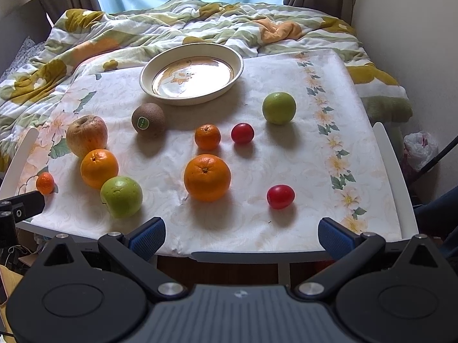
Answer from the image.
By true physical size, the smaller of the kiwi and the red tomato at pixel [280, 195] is the red tomato.
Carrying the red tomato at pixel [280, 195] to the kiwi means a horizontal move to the left in the frame.
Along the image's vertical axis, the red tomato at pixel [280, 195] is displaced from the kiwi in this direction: down.
